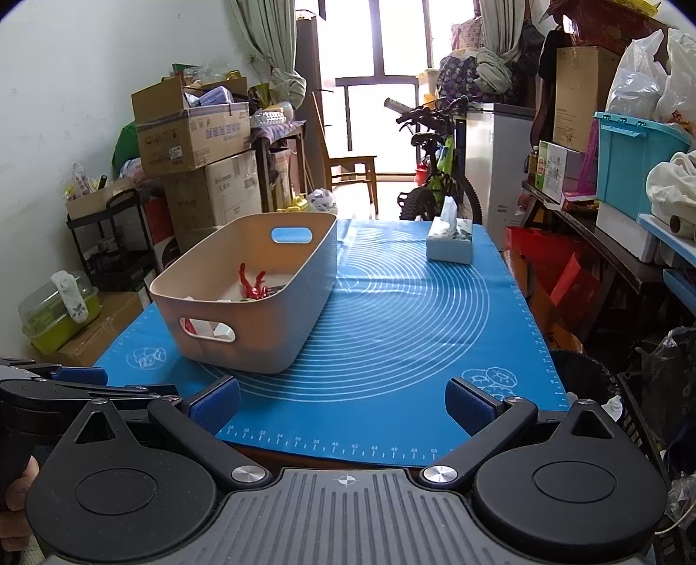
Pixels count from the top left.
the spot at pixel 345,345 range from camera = 0.44 meters.
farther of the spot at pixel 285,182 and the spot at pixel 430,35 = The spot at pixel 430,35.
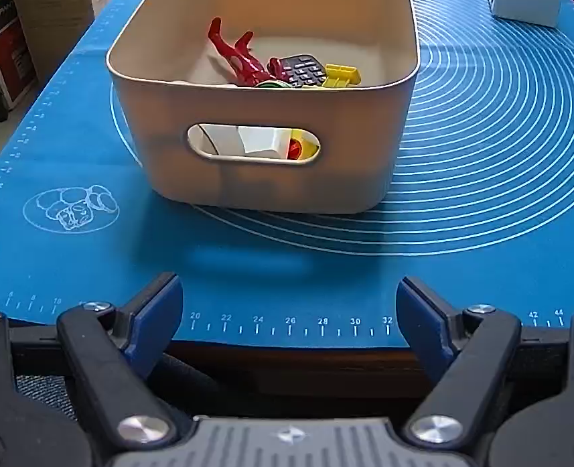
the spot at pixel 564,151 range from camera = 0.40 meters.
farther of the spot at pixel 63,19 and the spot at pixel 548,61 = The spot at pixel 63,19.
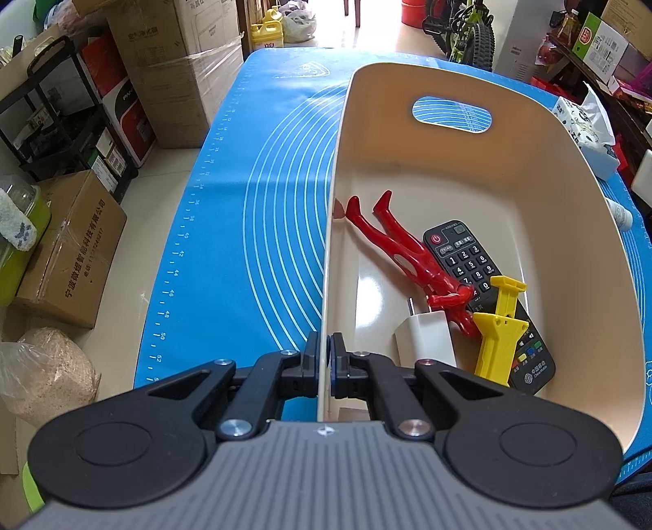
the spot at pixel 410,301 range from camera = 0.24 meters.
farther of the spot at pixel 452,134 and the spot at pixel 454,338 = The spot at pixel 452,134.
